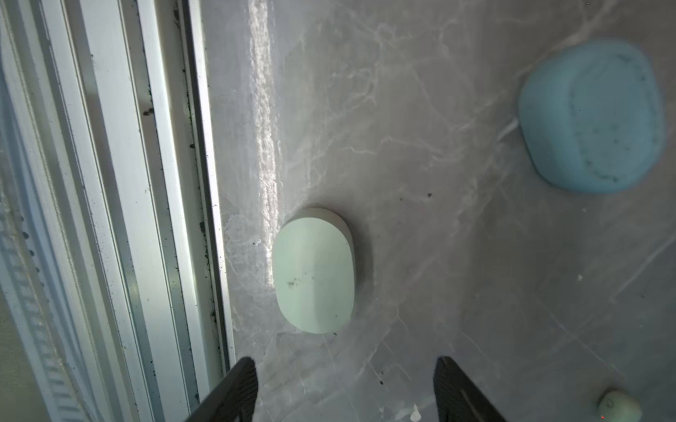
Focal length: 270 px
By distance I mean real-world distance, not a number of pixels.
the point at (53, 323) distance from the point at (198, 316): 98 mm
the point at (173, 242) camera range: 167 mm
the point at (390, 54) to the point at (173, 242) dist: 155 mm
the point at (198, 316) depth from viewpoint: 179 mm
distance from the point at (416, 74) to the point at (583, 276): 136 mm
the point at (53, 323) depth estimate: 184 mm
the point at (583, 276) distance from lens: 145 mm
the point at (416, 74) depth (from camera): 129 mm
